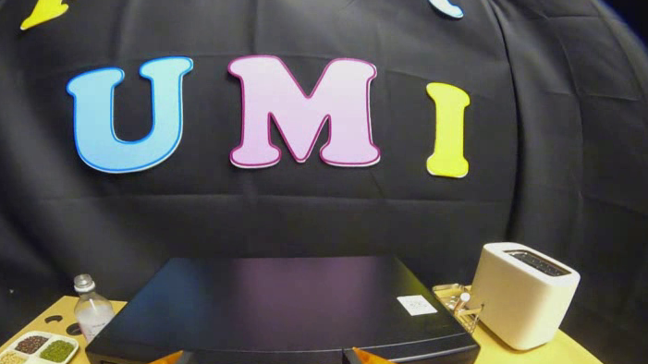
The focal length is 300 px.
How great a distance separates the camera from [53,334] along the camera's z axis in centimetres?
30.2

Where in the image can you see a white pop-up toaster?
(525, 296)

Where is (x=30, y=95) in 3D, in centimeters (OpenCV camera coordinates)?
(-68.0, -30.3, 44.9)

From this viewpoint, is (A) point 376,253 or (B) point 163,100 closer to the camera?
(B) point 163,100

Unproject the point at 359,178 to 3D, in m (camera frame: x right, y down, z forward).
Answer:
(0.084, -0.010, 0.718)

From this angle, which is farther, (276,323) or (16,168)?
(16,168)

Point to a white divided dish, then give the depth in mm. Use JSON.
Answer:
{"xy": [36, 357], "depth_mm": 229}

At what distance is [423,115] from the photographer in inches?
30.50

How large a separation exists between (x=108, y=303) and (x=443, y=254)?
82.0 cm

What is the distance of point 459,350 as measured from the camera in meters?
0.183

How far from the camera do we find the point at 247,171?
2.118 feet

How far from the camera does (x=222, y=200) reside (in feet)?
2.070

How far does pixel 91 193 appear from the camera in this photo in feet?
1.749

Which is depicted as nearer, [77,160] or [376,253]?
[77,160]

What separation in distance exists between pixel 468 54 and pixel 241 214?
91.4 cm

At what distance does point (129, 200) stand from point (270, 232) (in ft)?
1.088

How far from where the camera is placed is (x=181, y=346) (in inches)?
6.65

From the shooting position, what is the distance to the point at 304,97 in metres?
0.675

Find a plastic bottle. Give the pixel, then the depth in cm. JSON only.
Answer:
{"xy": [91, 309], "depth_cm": 26.0}

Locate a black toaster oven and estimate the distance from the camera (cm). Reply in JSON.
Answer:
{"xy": [281, 314], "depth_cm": 23.2}

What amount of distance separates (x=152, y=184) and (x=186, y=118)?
181 mm
